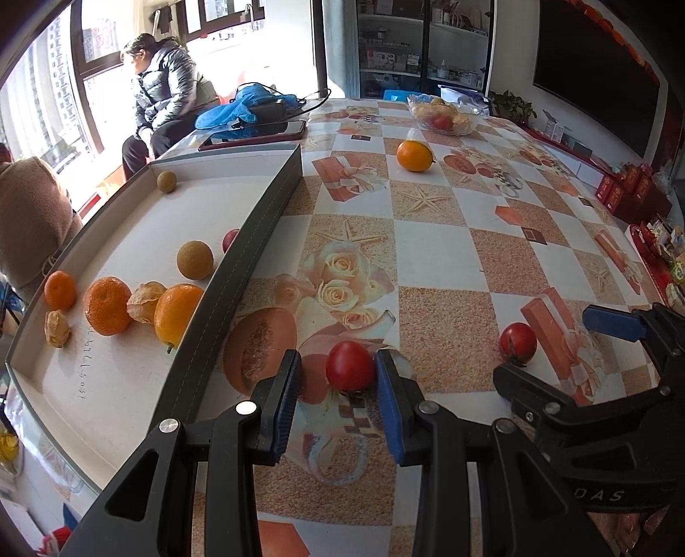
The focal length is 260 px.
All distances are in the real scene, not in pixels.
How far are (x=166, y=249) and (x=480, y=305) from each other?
0.772 feet

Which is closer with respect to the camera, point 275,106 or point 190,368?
point 190,368

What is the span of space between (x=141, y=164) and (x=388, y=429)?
1.685m

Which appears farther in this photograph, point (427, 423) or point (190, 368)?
point (190, 368)

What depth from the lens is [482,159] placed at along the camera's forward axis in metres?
0.283

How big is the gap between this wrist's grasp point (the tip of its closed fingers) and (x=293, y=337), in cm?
2.5

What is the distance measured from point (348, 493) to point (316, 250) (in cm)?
14.5

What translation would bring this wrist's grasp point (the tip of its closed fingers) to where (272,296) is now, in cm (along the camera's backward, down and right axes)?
(-2.4, -3.2, -3.8)

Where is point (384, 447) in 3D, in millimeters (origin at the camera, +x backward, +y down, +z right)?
(-101, 69, 22)

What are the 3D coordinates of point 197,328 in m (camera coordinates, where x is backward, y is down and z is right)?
(-0.108, 0.016, -0.063)

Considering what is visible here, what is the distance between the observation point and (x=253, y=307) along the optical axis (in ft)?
0.493

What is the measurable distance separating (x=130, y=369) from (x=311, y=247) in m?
0.145

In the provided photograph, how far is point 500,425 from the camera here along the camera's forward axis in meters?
0.062

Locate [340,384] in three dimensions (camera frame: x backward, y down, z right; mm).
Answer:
(-107, 39, 2)

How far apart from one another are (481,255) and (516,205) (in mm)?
112

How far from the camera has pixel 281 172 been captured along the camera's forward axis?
18.4 cm

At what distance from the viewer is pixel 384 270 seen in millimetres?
164

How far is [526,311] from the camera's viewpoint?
142 millimetres

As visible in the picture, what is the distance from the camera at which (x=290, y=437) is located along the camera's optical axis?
10.5 cm

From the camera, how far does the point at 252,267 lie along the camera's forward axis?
0.539 ft

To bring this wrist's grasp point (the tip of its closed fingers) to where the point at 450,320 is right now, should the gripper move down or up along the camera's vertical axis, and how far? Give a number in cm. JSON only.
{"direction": "up", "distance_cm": 1.9}

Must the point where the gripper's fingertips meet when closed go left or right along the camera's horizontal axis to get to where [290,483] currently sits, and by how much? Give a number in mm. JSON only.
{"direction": "left", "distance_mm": 20}

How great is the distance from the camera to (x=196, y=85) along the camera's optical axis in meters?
0.894

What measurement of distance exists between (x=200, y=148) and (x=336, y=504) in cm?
43.1

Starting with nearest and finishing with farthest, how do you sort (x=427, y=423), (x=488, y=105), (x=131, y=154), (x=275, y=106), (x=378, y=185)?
1. (x=427, y=423)
2. (x=378, y=185)
3. (x=275, y=106)
4. (x=131, y=154)
5. (x=488, y=105)

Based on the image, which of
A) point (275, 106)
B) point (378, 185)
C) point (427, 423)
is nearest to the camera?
point (427, 423)

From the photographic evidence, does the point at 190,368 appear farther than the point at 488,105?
No
